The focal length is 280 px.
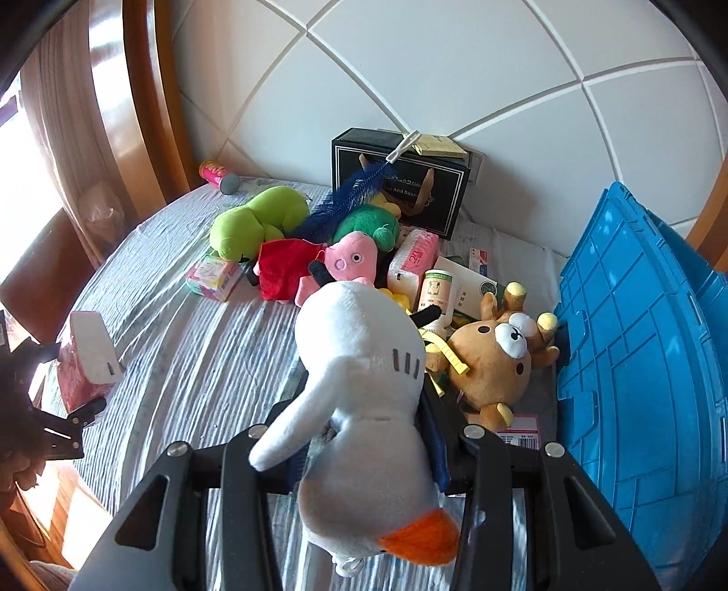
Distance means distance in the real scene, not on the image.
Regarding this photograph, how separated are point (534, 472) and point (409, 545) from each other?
0.043m

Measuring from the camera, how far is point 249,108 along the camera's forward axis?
1.931 feet

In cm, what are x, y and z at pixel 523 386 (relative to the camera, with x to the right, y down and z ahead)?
(20.1, 9.8, 30.2)

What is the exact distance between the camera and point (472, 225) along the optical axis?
2.074 ft

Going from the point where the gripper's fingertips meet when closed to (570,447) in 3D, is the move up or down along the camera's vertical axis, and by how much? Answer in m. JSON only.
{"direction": "down", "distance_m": 0.129}

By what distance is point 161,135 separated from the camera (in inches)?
23.15

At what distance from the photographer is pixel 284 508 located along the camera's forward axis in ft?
0.917

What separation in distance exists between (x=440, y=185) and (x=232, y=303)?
1.467 feet

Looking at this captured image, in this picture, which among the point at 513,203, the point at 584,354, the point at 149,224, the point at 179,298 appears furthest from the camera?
the point at 149,224

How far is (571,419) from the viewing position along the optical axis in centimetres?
25.6

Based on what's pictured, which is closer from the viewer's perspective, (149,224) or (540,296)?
(540,296)

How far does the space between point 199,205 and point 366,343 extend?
2.619 ft

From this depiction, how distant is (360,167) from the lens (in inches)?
20.48

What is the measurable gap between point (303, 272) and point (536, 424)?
15.78 inches

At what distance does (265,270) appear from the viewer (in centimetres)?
41.2

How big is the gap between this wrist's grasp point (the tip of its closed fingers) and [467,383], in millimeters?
223

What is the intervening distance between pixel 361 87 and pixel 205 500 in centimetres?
69.9

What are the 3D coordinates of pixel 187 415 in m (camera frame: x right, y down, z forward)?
(-0.266, 0.163, 0.341)

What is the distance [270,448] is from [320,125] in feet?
2.385

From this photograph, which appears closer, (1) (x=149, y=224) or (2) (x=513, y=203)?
(2) (x=513, y=203)

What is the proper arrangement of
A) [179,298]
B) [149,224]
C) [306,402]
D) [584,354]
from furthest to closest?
[149,224], [179,298], [584,354], [306,402]

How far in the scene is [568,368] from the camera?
0.976ft

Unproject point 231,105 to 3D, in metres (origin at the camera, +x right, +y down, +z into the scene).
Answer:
(-0.381, -0.587, 0.587)

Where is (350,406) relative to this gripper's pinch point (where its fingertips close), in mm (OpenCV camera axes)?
(-5, -5, -45)

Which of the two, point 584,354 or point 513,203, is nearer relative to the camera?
point 584,354

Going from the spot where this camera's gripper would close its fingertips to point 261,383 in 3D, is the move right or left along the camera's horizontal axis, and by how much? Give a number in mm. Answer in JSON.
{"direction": "left", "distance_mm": 151}

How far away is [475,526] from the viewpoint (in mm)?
44
